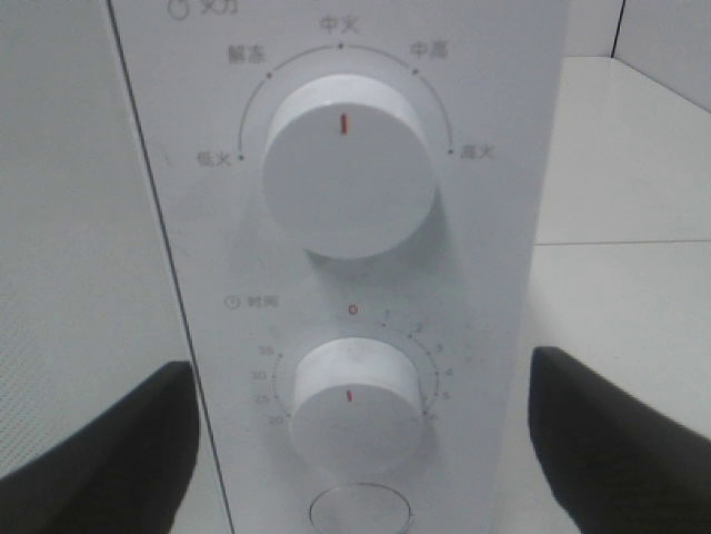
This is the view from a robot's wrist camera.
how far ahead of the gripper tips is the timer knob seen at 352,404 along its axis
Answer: 2.0 centimetres.
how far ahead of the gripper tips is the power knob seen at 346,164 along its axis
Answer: 1.0 centimetres.
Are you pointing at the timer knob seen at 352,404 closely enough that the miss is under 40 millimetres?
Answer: yes
